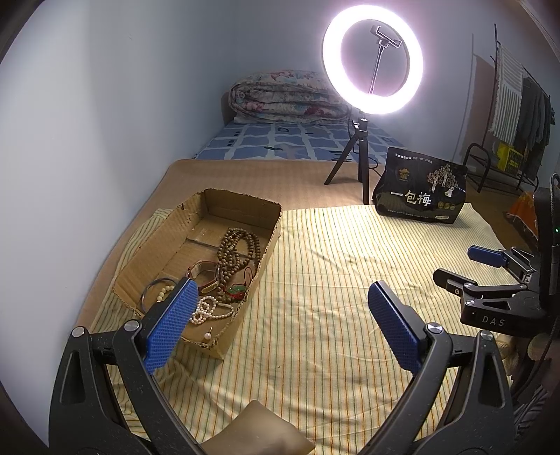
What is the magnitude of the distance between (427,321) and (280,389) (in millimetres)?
231

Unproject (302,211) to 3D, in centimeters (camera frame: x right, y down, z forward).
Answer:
(4.7, -1.9, 45.5)

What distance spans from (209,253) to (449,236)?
0.517 metres

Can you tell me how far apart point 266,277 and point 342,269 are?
12.3 cm

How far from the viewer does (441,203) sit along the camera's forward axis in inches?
15.75

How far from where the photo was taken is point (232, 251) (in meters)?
0.341

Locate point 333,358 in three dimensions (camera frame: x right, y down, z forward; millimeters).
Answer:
(66, 171, 222)

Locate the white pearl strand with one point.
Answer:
(210, 310)

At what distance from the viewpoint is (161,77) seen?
0.454 meters

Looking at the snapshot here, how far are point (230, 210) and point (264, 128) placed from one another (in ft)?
2.579

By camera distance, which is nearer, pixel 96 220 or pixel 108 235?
pixel 96 220

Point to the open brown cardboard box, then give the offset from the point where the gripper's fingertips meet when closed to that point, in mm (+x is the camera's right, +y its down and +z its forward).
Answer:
(245, 205), offset (-64, -62, 258)

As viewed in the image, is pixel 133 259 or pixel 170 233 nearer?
pixel 133 259

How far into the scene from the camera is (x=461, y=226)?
1.362ft

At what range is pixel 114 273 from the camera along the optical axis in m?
0.293

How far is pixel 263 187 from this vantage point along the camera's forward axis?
53.8 centimetres

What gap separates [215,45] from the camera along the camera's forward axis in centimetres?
78.6

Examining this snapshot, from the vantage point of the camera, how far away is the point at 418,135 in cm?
158.7

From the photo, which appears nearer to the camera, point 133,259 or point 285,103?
point 133,259
